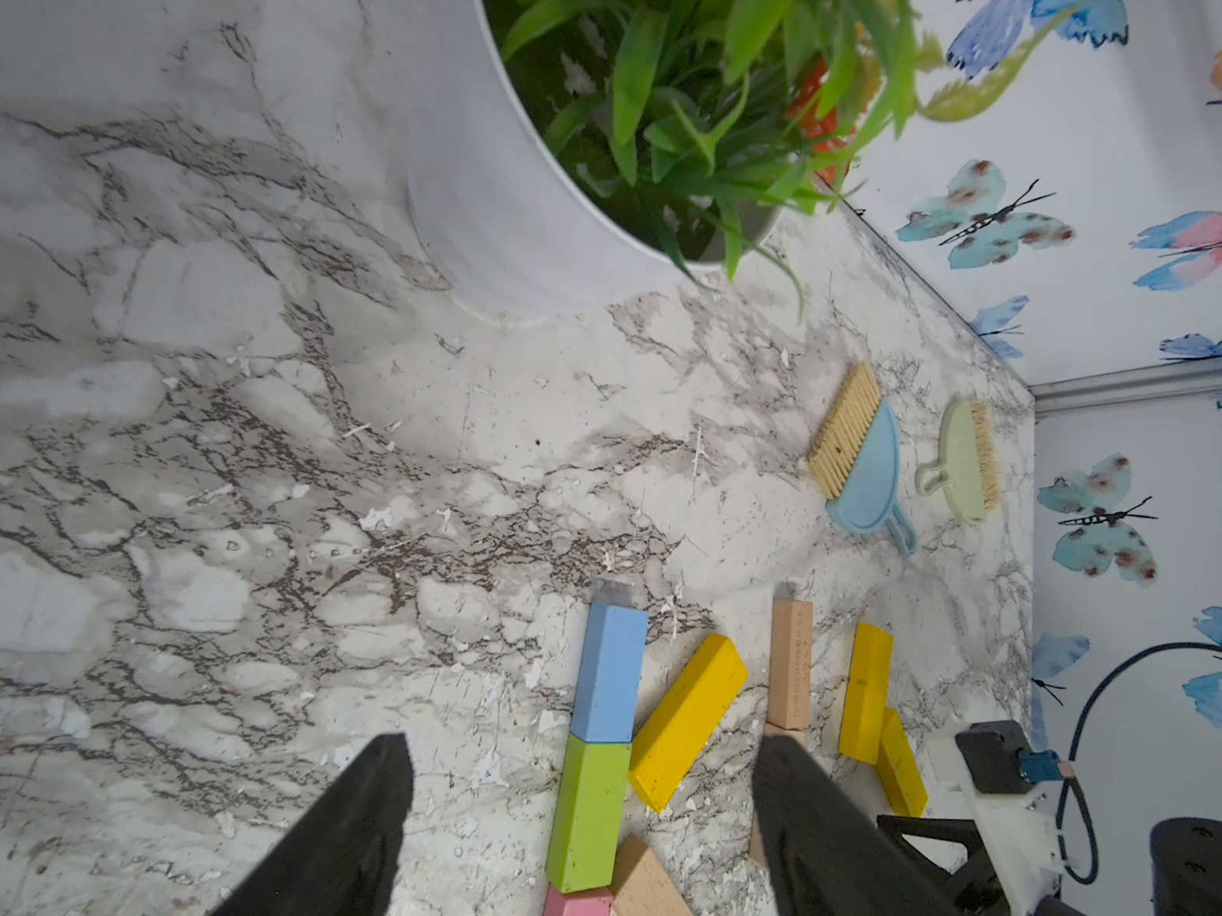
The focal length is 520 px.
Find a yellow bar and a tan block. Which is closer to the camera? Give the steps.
Yellow bar: at (677, 730), depth ≈ 27.9 cm
Tan block: at (791, 650), depth ≈ 34.2 cm
Comparison: 27.9 < 34.2
Closer: yellow bar
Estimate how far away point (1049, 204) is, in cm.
44.2
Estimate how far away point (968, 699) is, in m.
0.520
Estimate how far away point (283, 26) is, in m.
0.207
